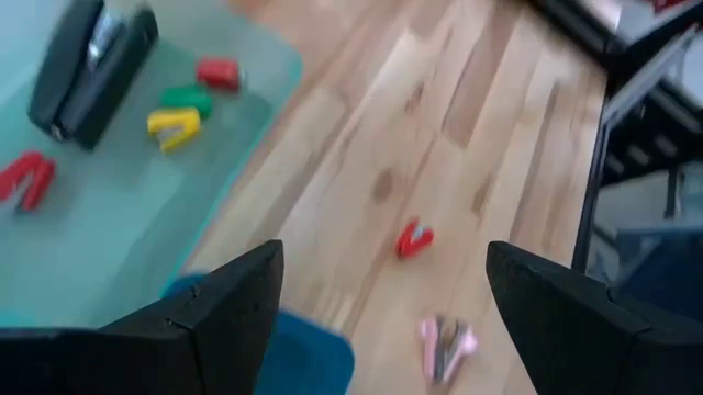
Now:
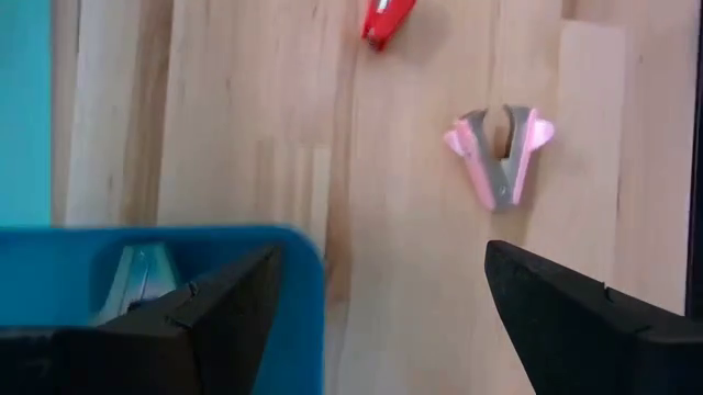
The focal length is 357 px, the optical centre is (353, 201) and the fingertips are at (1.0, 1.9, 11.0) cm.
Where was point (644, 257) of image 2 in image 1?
out of view
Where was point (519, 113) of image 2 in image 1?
[461, 327]
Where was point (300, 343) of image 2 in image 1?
out of view
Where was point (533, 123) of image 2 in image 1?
[467, 336]
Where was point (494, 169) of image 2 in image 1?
[439, 354]
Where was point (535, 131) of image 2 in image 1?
[467, 342]
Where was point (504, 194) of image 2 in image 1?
[440, 372]
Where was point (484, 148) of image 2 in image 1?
[438, 339]
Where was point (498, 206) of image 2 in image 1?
[435, 377]
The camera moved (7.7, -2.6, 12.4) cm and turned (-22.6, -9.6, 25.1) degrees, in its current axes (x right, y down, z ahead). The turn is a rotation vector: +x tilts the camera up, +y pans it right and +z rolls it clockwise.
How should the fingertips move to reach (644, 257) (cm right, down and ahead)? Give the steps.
In image 1: out of view, so can't triangulate
Estimated depth ≈ 22.2 cm
Right of the camera ≈ 18.3 cm
Down from the camera ≈ 3.5 cm
Offset = (right, down, depth) - fingertips = (18.3, 3.5, 22.2) - (1.0, 1.9, 11.0) = (17.3, 1.6, 11.2) cm
Is that point where the fingertips would close? no
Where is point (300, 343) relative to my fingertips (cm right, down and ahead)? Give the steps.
In image 1: out of view, so can't triangulate
Estimated depth ≈ 19.1 cm
Right of the camera = (x - centre x) · depth / focal length = (300 - 353) · 19.1 / 357 = -2.8 cm
Down from the camera = (y - centre y) · depth / focal length = (343 - 201) · 19.1 / 357 = 7.6 cm
Offset = (right, down, depth) - fingertips = (-2.8, 7.6, 19.1) - (1.0, 1.9, 11.0) = (-3.8, 5.7, 8.1) cm
Is that point where the fingertips would close? no
